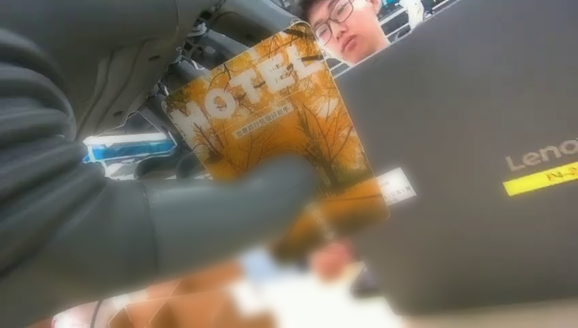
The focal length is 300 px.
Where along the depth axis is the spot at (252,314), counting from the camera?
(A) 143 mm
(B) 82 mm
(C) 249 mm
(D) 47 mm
C
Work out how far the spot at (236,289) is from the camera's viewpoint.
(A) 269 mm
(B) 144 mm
A
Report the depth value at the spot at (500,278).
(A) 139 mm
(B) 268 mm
B
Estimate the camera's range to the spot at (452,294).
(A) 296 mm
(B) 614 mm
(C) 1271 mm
A
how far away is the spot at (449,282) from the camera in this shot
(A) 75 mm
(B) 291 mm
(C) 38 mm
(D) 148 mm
B
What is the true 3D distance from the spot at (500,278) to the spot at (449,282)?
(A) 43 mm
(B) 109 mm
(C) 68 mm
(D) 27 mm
A
